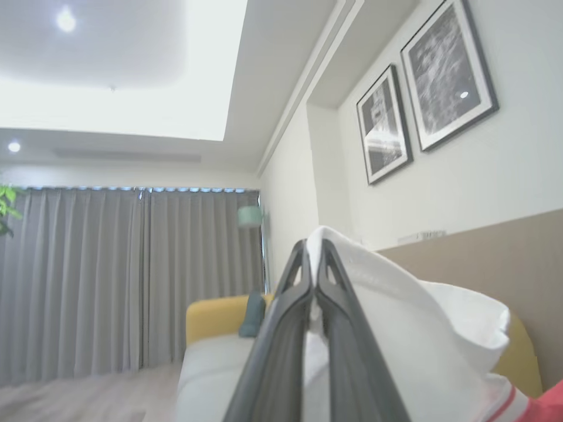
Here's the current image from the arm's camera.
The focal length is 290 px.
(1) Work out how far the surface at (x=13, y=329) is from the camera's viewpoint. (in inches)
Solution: 119.0 inches
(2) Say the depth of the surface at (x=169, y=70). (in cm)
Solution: 252.1 centimeters
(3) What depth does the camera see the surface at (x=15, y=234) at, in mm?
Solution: 3283 millimeters
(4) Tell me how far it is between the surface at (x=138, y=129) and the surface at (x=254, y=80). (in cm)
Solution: 143.7 centimeters
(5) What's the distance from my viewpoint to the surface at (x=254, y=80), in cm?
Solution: 239.5 centimeters
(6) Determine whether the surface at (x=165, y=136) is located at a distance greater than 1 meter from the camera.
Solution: Yes
